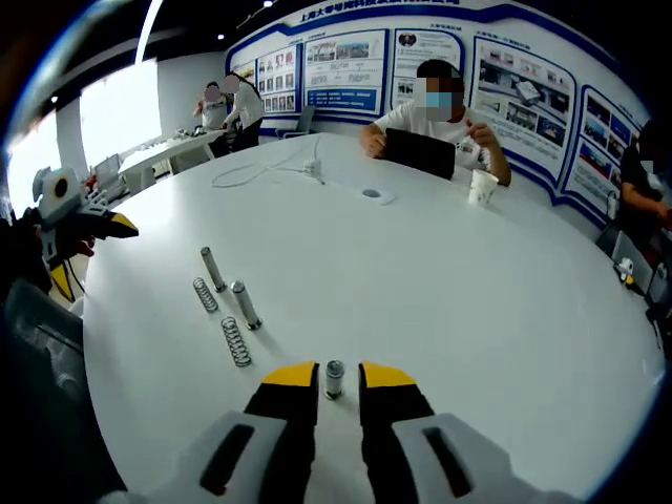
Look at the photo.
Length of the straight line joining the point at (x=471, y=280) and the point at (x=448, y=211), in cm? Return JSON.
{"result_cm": 20.9}
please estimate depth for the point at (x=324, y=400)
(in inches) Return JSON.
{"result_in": 6.0}
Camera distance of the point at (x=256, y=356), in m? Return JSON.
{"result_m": 0.179}
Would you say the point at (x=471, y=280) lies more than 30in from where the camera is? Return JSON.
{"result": false}
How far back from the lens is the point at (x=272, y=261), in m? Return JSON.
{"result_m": 0.278}
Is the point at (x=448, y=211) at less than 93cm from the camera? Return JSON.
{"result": true}
